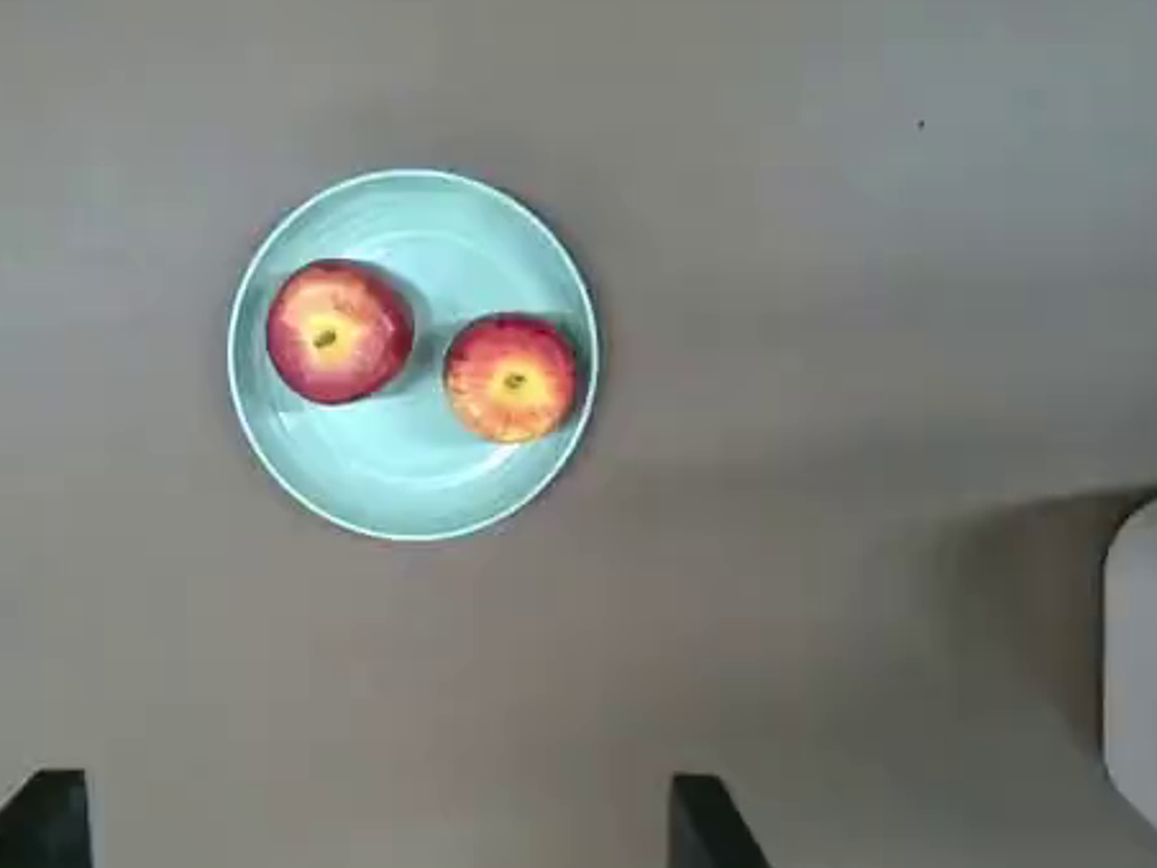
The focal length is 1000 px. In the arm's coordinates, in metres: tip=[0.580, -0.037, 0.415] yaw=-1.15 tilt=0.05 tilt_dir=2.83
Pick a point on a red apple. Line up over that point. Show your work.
Red apple: at (339, 326)
Where the gripper would land: (458, 439)
Error right in the image ≈ -0.056 m
Error up in the image ≈ 0.065 m
Image right, in the arm's axes = (cos(yaw), sin(yaw)) = (cos(-1.15), sin(-1.15)) = (0.408, -0.913)
Image up, in the arm's axes = (-sin(yaw), cos(yaw)) = (0.913, 0.408)
Move = error right · image right + error up · image up = -0.056 · (0.408, -0.913) + 0.065 · (0.913, 0.408) = (0.036, 0.078) m
Goal = tip + move = (0.580, -0.037) + (0.036, 0.078) = (0.616, 0.041) m
Length of the move = √(0.036² + 0.078²) = 0.086 m
Lined up already (within 0.02 m)? 0.086 ≥ 0.02, so no
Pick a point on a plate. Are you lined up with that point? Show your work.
Plate: at (385, 467)
Where the gripper would land: (458, 439)
Error right in the image ≈ -0.041 m
Error up in the image ≈ -0.016 m
Image right, in the arm's axes = (cos(yaw), sin(yaw)) = (cos(-1.15), sin(-1.15)) = (0.408, -0.913)
Image up, in the arm's axes = (-sin(yaw), cos(yaw)) = (0.913, 0.408)
Move = error right · image right + error up · image up = -0.041 · (0.408, -0.913) + (-0.016) · (0.913, 0.408) = (-0.031, 0.031) m
Goal = tip + move = (0.580, -0.037) + (-0.031, 0.031) = (0.549, -0.006) m
Length of the move = √((-0.031)² + 0.031²) = 0.044 m
Lined up (within 0.02 m)? 0.044 ≥ 0.02, so no
